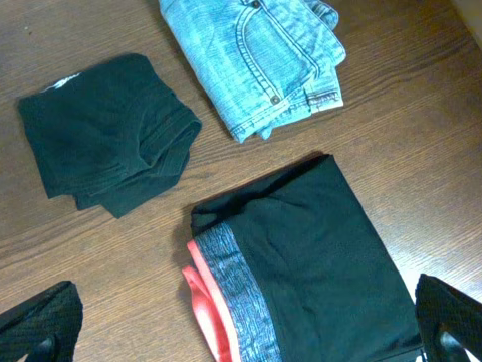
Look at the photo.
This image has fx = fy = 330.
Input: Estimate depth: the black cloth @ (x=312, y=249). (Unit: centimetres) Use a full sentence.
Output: Along the camera's viewing axis, the black cloth @ (x=312, y=249) is 33.5 cm out.
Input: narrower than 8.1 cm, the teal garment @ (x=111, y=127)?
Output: no
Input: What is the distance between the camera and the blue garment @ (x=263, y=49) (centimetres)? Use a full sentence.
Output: The distance between the lens and the blue garment @ (x=263, y=49) is 35.0 cm.
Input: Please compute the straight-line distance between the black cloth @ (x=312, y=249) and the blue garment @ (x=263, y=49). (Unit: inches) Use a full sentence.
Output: The black cloth @ (x=312, y=249) and the blue garment @ (x=263, y=49) are 8.6 in apart.
